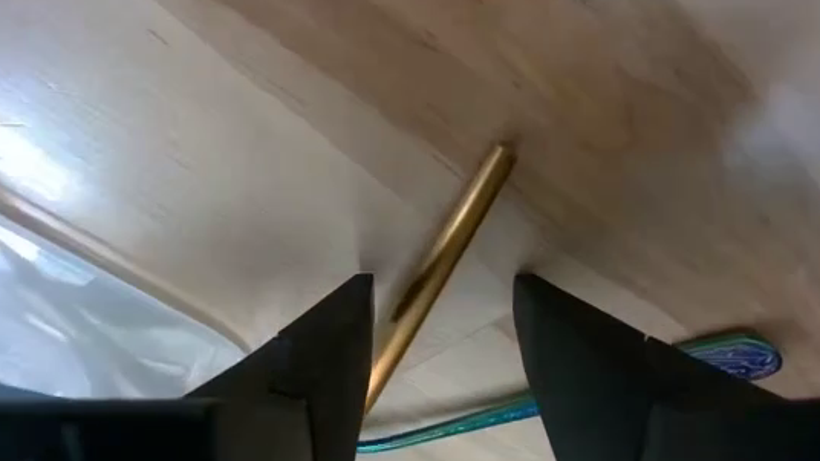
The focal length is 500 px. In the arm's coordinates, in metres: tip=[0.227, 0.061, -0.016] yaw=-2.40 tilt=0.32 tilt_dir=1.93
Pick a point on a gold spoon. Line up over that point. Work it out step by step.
Gold spoon: pixel (450, 262)
Spot straight below the gripper: (451, 297)
Offset right in the picture ≈ -0.001 m
Offset up in the picture ≈ 0.013 m
Picture right, in the arm's axes = (cos(yaw), sin(yaw)) = (cos(-2.40), sin(-2.40)) = (-0.737, -0.675)
Picture up, in the arm's axes = (-sin(yaw), cos(yaw)) = (0.675, -0.737)
Move = offset right × picture right + offset up × picture up = -0.001 × (-0.737, -0.675) + 0.013 × (0.675, -0.737) = (0.010, -0.009) m
New position = tip + move = (0.227, 0.061) + (0.010, -0.009) = (0.237, 0.052) m
Length of the move = √(0.010² + (-0.009)²) = 0.013 m
Lined up before the move (within 0.02 m)? 0.013 < 0.02, so yes
